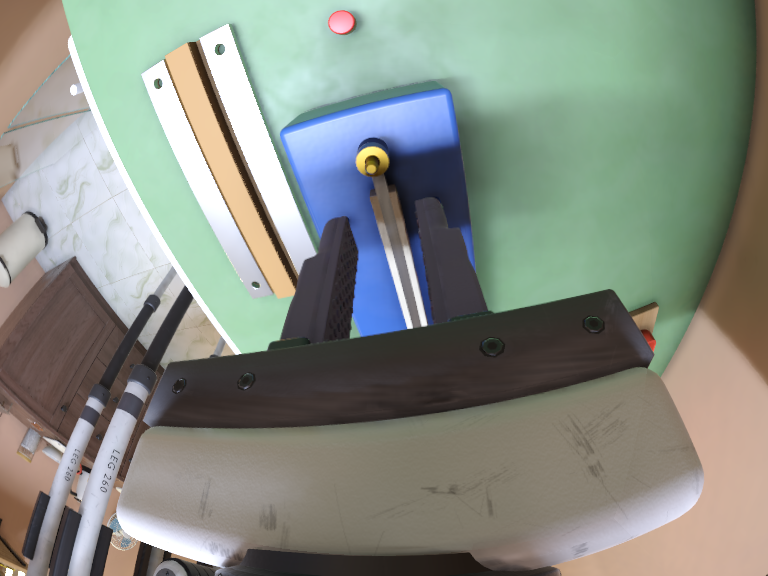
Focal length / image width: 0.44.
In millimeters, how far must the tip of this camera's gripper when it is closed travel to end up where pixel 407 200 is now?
39

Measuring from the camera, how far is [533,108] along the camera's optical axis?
187 mm

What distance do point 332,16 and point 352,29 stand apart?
0.014 m

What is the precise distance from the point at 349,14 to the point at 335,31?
13mm

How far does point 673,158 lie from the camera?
0.641 ft

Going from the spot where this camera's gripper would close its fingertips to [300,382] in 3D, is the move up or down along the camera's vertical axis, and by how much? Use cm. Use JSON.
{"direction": "down", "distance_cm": 4.6}

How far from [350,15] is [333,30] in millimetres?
13

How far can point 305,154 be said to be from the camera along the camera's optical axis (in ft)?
0.536

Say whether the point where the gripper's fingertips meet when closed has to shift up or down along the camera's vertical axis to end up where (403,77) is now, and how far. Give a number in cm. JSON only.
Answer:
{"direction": "up", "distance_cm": 10.0}

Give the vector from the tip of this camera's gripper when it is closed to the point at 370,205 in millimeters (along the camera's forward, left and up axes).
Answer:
(33, 8, 18)

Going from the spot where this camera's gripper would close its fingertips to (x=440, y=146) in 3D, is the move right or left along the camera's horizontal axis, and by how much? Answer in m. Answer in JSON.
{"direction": "right", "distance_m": 0.028}

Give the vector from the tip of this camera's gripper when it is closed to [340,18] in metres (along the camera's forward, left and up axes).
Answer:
(-0.005, 0.025, 0.121)

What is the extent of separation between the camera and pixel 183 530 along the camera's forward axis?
0.041m

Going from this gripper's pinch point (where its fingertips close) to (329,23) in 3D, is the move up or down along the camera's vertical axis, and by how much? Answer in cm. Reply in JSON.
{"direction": "up", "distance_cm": 11.9}

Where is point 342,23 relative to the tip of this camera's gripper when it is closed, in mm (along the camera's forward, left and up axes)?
(-3, 24, 118)

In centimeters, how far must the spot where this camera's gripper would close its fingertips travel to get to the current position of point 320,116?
6.7

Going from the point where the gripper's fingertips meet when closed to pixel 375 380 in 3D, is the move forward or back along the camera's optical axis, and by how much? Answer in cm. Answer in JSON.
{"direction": "back", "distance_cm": 9.0}

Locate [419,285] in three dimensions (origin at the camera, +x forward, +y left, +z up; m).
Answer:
(0.216, -0.023, 0.002)

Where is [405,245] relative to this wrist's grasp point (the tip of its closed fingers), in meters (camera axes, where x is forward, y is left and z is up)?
(0.038, -0.011, -0.004)

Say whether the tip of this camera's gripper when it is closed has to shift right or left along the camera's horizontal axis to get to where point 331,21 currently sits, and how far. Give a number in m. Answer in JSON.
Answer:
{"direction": "left", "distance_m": 0.030}
